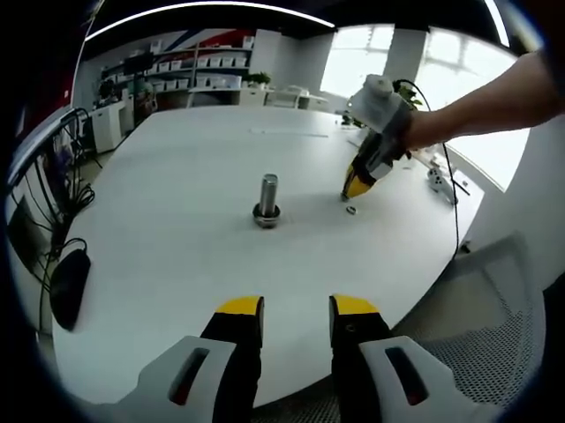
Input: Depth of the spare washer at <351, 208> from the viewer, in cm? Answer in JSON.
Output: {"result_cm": 31.8}
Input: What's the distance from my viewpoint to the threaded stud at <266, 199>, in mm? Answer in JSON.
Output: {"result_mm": 225}
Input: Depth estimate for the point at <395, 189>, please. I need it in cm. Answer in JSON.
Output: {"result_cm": 43.1}
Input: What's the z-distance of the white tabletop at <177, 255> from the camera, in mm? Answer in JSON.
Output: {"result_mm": 184}
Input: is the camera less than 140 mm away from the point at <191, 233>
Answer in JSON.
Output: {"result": false}
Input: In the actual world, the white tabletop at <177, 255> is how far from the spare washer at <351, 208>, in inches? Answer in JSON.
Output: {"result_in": 11.0}
